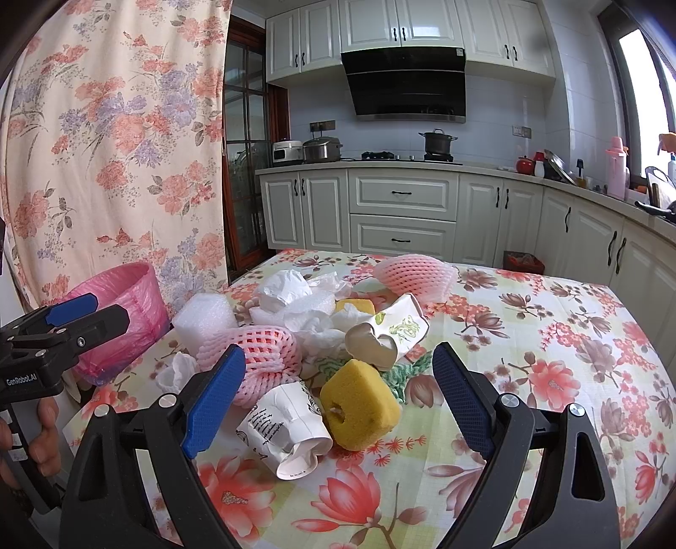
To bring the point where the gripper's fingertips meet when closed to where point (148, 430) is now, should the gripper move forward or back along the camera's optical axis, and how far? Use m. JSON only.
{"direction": "back", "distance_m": 0.078}

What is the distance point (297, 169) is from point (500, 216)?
1.464 meters

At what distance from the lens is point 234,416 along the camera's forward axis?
0.217m

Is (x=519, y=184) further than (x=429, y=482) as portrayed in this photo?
Yes

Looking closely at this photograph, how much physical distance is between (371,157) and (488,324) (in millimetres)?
1746

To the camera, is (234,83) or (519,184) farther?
(234,83)

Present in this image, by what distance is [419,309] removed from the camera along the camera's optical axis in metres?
0.281

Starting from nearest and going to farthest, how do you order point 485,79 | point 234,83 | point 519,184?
point 519,184
point 485,79
point 234,83

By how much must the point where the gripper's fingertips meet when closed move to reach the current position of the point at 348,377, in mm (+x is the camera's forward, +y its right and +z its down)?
(67, 6, 41)

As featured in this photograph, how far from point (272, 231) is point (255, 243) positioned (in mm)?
320

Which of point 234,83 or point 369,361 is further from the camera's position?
point 234,83

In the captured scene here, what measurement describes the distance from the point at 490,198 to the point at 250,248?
2000mm

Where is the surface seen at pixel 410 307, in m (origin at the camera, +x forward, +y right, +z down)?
(0.274, 0.077, 0.031)

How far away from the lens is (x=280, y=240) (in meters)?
2.155

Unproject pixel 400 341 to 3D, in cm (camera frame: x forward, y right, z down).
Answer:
(23.8, 5.8, 5.9)

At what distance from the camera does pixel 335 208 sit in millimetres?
1843

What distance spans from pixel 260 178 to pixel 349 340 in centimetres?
203.9

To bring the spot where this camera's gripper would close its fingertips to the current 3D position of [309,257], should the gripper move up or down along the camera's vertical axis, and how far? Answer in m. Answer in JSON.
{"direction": "up", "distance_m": 0.085}

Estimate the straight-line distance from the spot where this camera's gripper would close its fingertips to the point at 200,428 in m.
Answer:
0.079

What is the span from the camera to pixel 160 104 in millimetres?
463

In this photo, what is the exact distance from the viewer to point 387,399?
17.6cm

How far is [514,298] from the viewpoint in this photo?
0.370 m

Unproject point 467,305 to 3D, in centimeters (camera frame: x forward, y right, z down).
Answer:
(36.5, 19.7, 4.1)

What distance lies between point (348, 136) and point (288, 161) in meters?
0.578

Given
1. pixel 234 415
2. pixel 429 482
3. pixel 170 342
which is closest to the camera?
pixel 429 482

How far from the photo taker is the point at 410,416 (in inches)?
8.33

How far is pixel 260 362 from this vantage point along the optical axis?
0.714 ft
